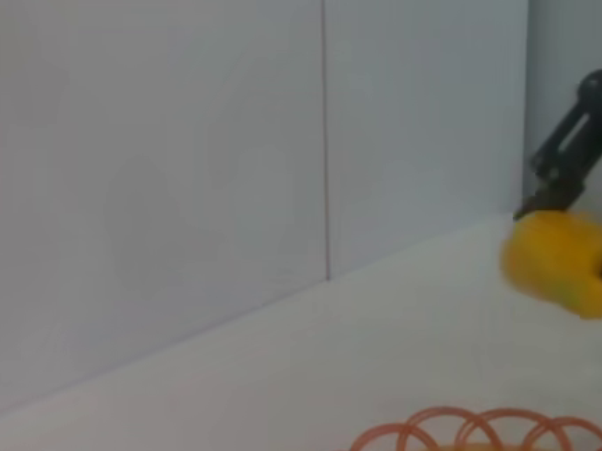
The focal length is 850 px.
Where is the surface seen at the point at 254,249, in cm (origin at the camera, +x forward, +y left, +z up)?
(66.6, 3.7, -1.9)

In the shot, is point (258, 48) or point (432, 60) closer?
point (258, 48)

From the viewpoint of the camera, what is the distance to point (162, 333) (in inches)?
23.82

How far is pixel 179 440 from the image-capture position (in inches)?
18.79

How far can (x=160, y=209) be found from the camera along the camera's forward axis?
0.584 m

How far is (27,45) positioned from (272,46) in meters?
0.212

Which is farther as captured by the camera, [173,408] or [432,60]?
[432,60]

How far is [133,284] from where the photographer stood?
1.890ft

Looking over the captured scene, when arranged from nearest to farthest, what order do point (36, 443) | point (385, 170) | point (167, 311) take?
point (36, 443), point (167, 311), point (385, 170)

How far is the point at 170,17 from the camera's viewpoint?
0.562m

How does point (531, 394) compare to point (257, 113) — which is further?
point (257, 113)

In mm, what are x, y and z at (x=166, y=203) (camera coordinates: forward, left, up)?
(586, 94, 15)

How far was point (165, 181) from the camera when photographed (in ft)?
1.913

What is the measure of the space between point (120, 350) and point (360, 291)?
9.05 inches

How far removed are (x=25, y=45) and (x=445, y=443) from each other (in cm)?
32.5

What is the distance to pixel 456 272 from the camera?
0.773 m

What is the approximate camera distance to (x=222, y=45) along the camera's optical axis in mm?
603

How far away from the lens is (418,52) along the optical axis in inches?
31.43

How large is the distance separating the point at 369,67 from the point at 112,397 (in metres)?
0.371

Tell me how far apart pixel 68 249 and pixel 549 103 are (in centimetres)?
62.5

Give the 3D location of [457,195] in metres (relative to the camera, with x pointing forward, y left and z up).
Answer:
(0.900, -0.164, 0.032)

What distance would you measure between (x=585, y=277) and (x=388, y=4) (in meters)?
0.423

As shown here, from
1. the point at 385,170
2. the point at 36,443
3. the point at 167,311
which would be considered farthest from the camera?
the point at 385,170
